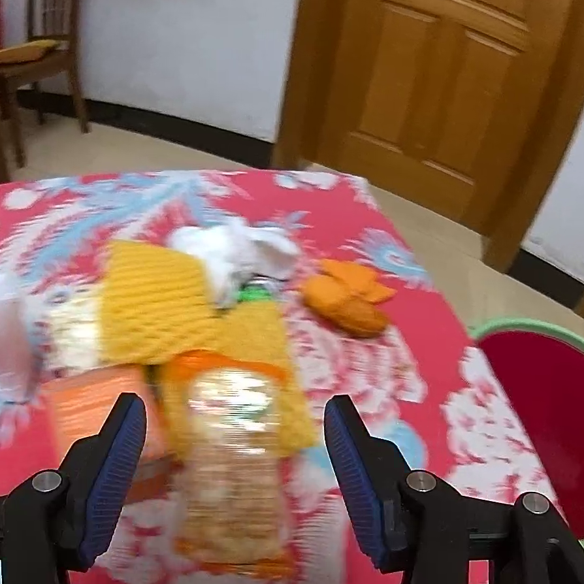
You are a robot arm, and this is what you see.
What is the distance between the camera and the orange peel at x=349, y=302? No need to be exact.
I'd estimate 0.25 metres.

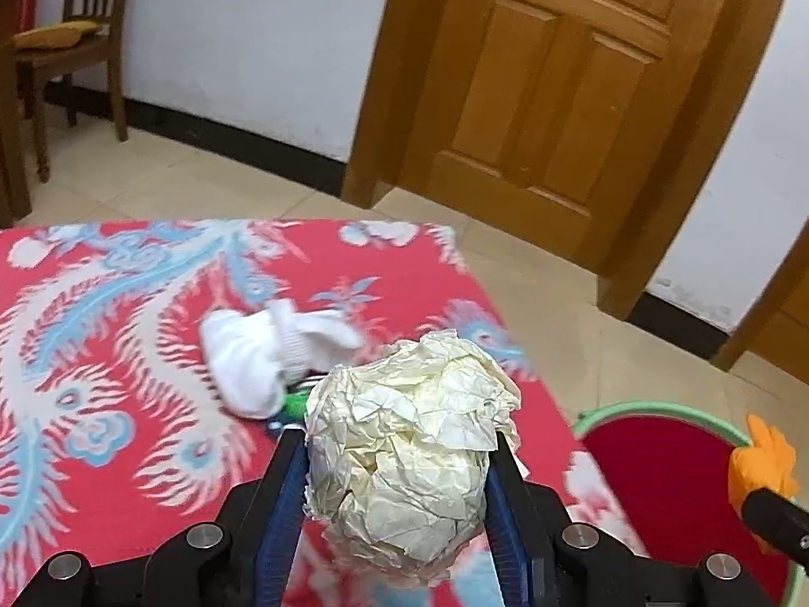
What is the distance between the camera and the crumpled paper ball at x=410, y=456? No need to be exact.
I'd estimate 0.09 metres.

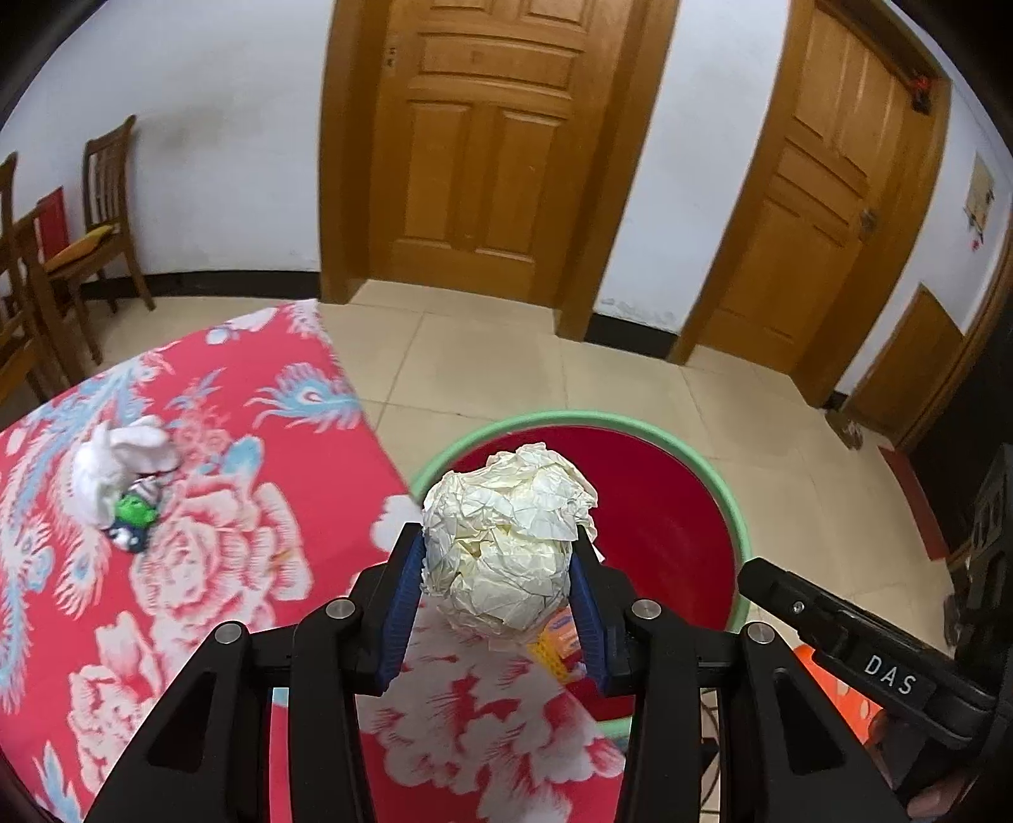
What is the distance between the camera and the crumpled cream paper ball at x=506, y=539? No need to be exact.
I'd estimate 0.10 metres.

